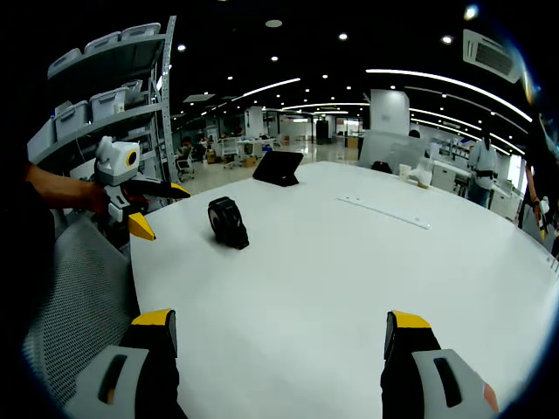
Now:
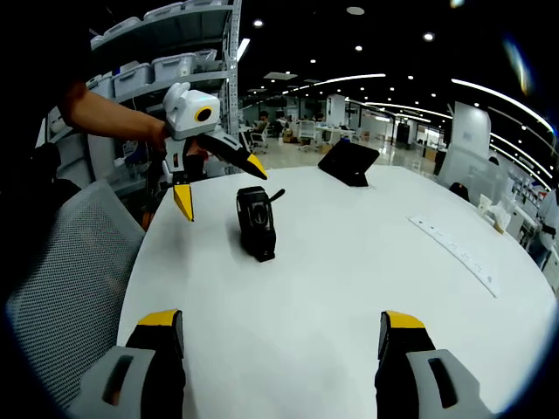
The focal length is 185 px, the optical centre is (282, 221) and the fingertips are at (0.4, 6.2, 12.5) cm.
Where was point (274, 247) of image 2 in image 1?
[247, 236]
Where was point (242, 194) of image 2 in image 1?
[214, 204]
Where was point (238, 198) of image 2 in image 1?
[211, 208]
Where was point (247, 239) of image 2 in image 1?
[225, 236]
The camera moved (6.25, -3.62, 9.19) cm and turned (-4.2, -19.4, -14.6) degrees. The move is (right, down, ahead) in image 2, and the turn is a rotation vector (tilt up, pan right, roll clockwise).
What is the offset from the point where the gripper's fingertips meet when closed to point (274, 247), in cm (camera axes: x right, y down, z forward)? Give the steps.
Match in image 1: (247, 236)
Lens distortion: small
Without the rotation = (247, 236) rotated by (4.2, 19.4, 14.6) degrees = (309, 221)
Parallax in x = 309 − 274 = 35 px
Pixels from centre = 309 − 282 = 27 px
Depth = (focal length × move right − pixels from centre × move ahead) / parallax = (185 × 6.25 − 27 × 9.19) / 35 = (1156.25 − 248.13) / 35 = 908.12 / 35 = 25.9 cm
Right of the camera = (x − centre x) × depth / focal length = (274 − 282) × 25.9 / 185 = -1.1 cm
Down from the camera = (y − centre y) × depth / focal length = (247 − 221) × 25.9 / 185 = 3.6 cm
Offset = (right, down, depth) − fingertips = (-1.1, 3.6, 25.9) − (0.4, 6.2, 12.5) = (-1.5, -2.6, 13.4) cm
Is that point where the fingertips would close? no
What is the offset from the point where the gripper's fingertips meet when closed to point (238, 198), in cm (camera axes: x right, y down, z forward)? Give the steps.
Match in image 1: (211, 208)
Lens distortion: too large to triangulate
Estimated depth ≈ 27.4 cm
Right of the camera = (x − centre x) × depth / focal length = (238 − 282) × 27.4 / 185 = -6.5 cm
Down from the camera = (y − centre y) × depth / focal length = (198 − 221) × 27.4 / 185 = -3.4 cm
Offset = (right, down, depth) − fingertips = (-6.5, -3.4, 27.4) − (0.4, 6.2, 12.5) = (-6.9, -9.6, 14.9) cm
Is that point where the fingertips would close? no
